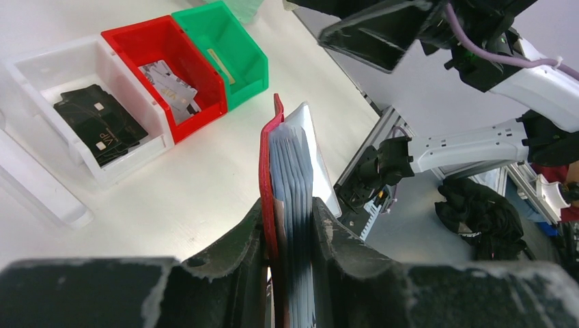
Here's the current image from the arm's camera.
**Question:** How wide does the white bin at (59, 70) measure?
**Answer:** 12.5 cm

